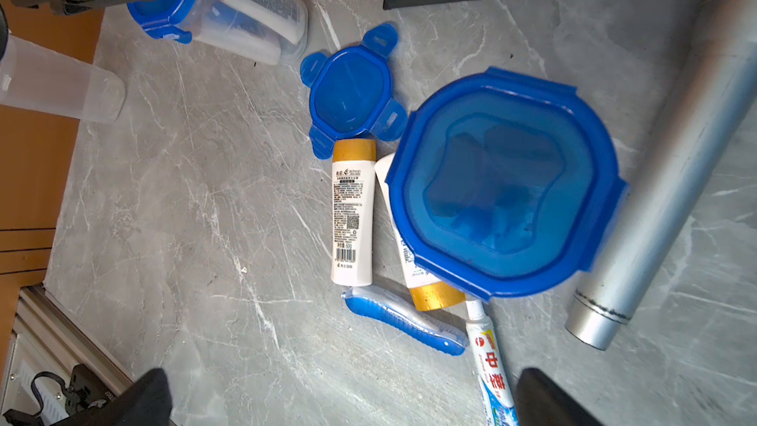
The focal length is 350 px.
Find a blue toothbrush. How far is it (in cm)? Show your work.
Position in the image: (400, 318)
Edge pixels: (346, 290), (466, 344)
Size in the image = sqrt((466 - 346)**2 + (344 - 290)**2) = 132 px
Real size ~ 10.5 cm
Depth = focal length * real size / size in the image = 350 * 10.5 / 132 = 27.8 cm
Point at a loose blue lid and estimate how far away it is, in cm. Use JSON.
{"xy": [354, 88], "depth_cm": 32.9}
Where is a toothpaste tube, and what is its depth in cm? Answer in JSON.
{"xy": [494, 386], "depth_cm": 25.3}
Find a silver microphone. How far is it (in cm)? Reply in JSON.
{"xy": [722, 124], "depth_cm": 19.3}
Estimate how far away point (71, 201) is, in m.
0.561
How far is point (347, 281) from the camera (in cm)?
30.2
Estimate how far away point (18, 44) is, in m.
0.406
